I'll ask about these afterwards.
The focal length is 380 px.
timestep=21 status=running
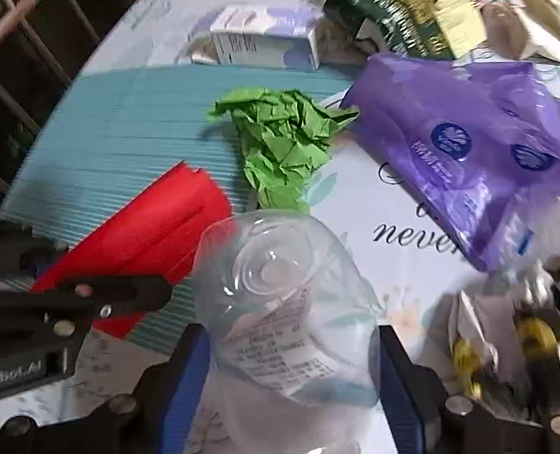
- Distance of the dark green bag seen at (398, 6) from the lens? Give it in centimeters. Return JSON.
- {"value_cm": 19.1}
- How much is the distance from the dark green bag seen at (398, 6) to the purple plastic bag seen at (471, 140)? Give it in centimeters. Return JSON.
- {"value_cm": 9.5}
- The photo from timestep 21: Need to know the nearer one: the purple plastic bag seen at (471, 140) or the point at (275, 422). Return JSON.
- {"value": "point at (275, 422)"}
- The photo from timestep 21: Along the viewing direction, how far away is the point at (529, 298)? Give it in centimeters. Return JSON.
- {"value_cm": 12.1}
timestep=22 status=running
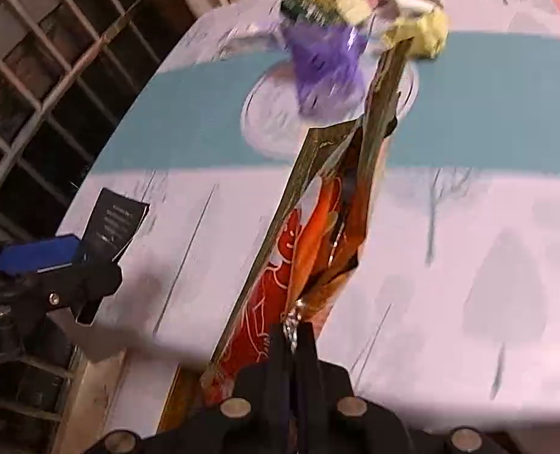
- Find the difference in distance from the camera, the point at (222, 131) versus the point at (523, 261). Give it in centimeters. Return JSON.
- {"value_cm": 19.8}
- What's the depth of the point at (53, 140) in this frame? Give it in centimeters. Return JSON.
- {"value_cm": 65.8}
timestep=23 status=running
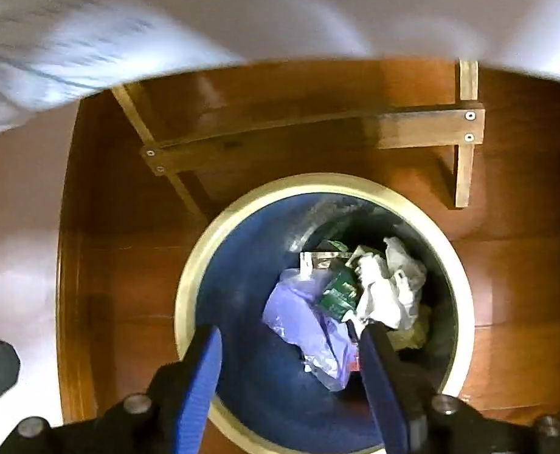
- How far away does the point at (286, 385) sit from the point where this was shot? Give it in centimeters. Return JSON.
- {"value_cm": 37.6}
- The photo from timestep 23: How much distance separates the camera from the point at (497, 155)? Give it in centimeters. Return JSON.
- {"value_cm": 43.5}
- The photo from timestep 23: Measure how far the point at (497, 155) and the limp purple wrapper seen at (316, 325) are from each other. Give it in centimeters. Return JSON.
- {"value_cm": 32.8}
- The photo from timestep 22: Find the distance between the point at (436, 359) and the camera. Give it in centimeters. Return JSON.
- {"value_cm": 20.5}
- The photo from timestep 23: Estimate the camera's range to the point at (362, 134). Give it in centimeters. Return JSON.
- {"value_cm": 36.2}
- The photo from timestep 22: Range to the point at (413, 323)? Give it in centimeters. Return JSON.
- {"value_cm": 22.3}
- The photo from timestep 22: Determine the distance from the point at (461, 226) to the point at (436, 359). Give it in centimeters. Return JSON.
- {"value_cm": 9.7}
